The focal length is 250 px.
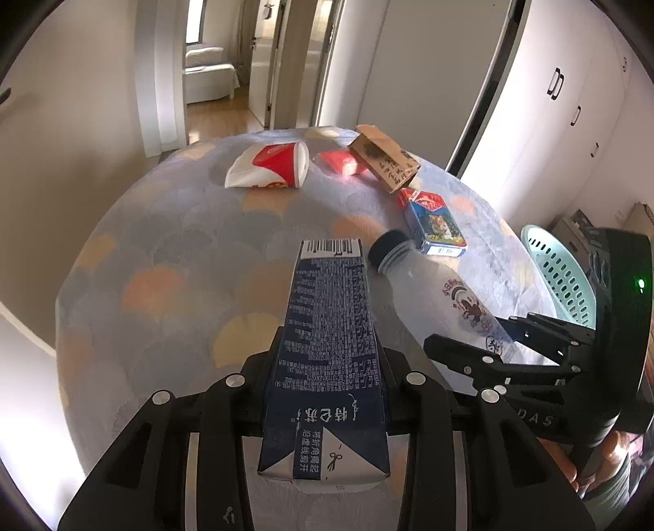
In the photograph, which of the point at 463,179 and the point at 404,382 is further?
the point at 463,179

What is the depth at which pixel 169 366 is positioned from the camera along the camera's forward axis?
129mm

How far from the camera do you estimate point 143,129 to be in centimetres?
138.2

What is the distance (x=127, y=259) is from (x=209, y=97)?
3524 millimetres

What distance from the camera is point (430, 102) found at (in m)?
0.585

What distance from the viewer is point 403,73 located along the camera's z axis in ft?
2.082

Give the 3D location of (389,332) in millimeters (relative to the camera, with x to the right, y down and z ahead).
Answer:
(43, 43, 166)

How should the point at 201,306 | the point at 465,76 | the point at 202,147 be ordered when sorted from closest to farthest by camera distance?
1. the point at 201,306
2. the point at 202,147
3. the point at 465,76

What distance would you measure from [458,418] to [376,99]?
104.1cm

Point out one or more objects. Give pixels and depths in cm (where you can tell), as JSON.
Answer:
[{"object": "red-and-white paper cup", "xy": [269, 167], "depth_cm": 22.2}, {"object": "round table", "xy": [163, 253], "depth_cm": 17.7}, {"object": "dark blue milk carton", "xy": [329, 346], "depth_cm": 9.0}, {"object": "mint green perforated basket", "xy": [561, 273]}, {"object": "blue tiger box", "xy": [433, 223], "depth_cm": 24.2}, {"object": "red packet", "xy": [339, 163], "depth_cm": 27.9}]

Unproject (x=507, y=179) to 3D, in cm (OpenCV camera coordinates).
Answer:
(67.4, -33.8, 71.7)

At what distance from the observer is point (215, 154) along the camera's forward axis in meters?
0.270

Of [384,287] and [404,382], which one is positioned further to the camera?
[384,287]

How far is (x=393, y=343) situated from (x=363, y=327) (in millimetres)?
77

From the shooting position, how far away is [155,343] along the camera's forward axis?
13.4cm

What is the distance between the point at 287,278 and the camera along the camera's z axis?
0.190 meters

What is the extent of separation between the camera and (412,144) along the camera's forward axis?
0.714 meters

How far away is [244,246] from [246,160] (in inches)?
4.10
